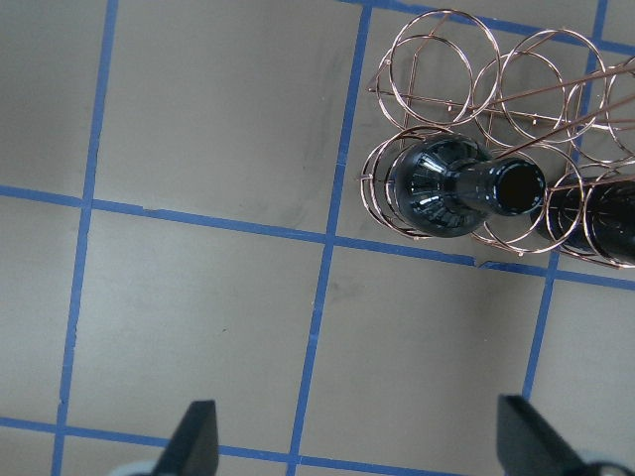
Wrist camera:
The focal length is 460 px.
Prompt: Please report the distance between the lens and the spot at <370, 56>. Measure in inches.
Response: Estimated at 18.0 in.

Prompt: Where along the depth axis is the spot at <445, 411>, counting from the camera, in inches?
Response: That's 19.5 in.

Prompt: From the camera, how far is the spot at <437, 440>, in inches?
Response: It's roughly 19.6 in from the lens.

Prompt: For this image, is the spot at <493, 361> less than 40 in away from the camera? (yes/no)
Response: Yes

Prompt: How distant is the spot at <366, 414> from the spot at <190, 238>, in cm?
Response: Roughly 26.2 cm.

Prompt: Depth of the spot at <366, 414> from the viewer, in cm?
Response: Looks like 49.2 cm.

